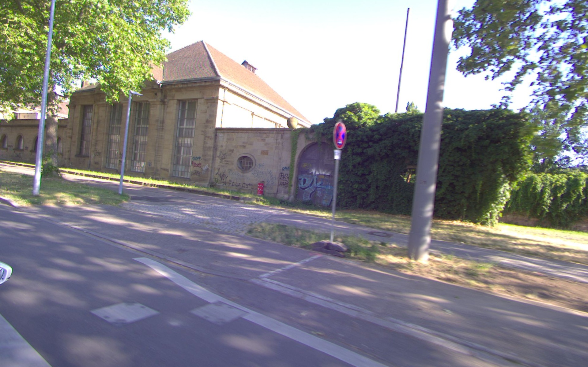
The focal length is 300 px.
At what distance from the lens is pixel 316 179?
1935cm

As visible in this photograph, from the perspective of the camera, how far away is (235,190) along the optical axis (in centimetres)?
2189

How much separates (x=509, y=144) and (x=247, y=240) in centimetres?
1232

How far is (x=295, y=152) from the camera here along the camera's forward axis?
19.6m

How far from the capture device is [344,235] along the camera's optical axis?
345 inches

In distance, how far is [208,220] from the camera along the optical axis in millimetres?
10258

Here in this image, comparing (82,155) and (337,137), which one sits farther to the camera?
(82,155)

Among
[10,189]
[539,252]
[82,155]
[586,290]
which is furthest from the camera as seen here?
[82,155]

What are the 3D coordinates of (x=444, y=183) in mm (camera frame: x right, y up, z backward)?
(7151, 353, -14517)

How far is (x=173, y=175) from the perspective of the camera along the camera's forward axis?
2559cm

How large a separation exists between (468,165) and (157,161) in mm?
23213

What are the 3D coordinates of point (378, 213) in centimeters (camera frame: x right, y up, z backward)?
(450, -116, -1639)

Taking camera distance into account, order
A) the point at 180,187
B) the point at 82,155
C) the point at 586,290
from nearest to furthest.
the point at 586,290 → the point at 180,187 → the point at 82,155

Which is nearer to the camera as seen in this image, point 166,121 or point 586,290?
point 586,290

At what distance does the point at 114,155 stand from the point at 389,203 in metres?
26.4

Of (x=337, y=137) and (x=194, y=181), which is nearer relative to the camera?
(x=337, y=137)

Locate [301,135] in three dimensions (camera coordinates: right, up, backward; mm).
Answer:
(385, 3509, -19504)

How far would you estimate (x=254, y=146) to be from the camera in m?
21.3

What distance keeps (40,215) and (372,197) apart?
552 inches

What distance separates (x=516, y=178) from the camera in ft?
45.3

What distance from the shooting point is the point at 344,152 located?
17870 mm

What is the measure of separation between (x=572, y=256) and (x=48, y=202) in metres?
17.2

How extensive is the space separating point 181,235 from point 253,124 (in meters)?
20.2
